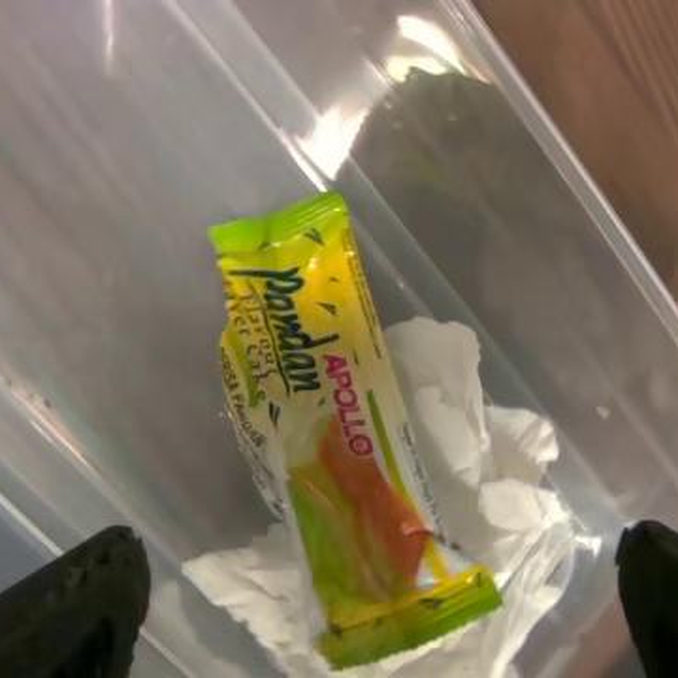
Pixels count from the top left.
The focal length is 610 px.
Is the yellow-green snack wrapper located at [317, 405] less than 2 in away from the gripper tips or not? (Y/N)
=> N
